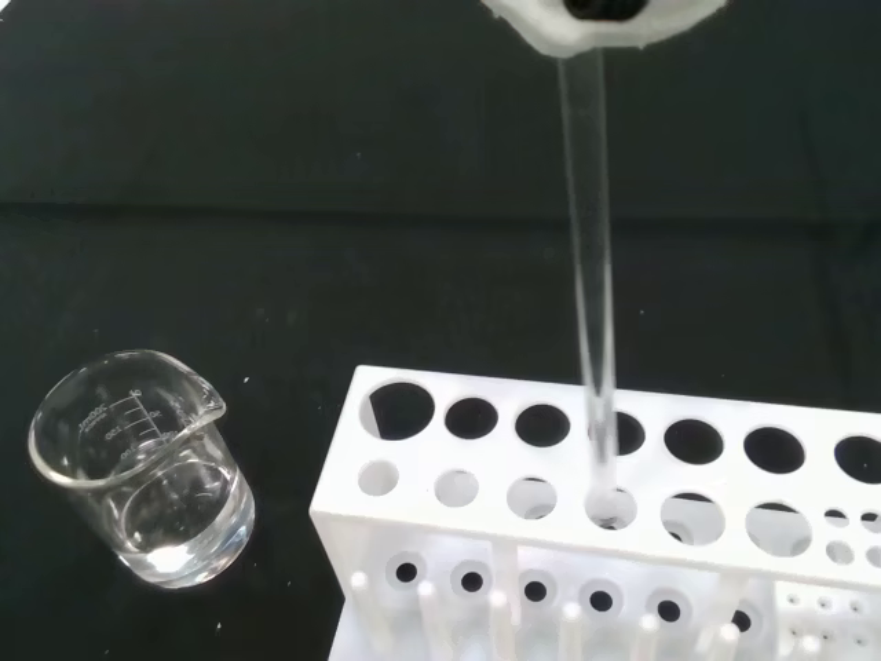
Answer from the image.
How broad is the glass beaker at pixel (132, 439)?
8.1 centimeters
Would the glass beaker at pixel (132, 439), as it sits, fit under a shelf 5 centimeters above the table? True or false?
false
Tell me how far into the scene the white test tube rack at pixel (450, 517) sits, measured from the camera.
30.9 centimeters
